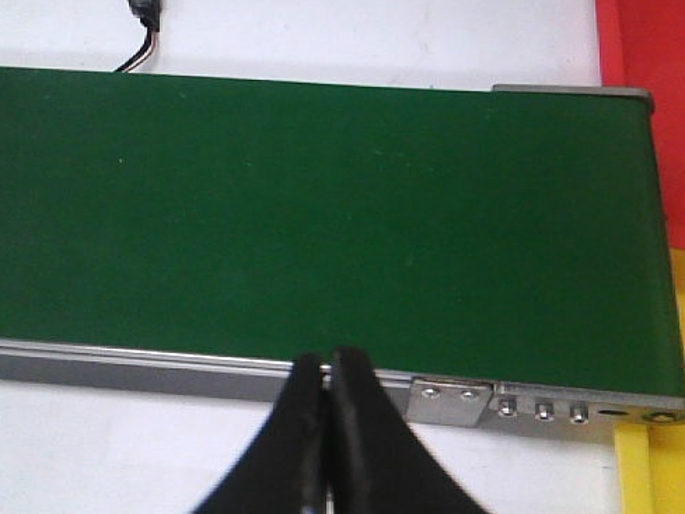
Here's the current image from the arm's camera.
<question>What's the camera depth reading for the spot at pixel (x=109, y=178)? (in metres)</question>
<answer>0.33 metres</answer>
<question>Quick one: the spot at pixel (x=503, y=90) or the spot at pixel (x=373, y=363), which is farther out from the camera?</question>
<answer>the spot at pixel (x=503, y=90)</answer>
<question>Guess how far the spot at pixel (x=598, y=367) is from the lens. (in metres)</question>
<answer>0.29 metres</answer>
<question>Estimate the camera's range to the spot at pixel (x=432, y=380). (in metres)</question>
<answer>0.29 metres</answer>
